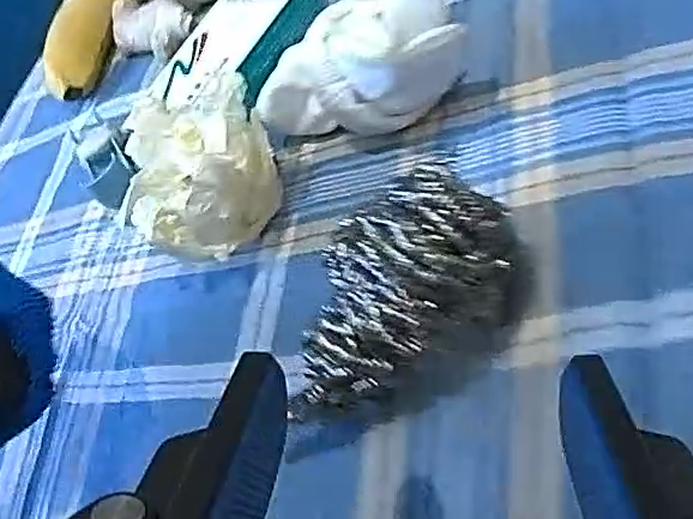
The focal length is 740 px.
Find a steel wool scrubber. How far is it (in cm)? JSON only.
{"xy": [421, 278], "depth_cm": 16.9}
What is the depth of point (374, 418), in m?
0.183
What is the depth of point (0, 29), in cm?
63.6
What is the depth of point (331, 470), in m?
0.178
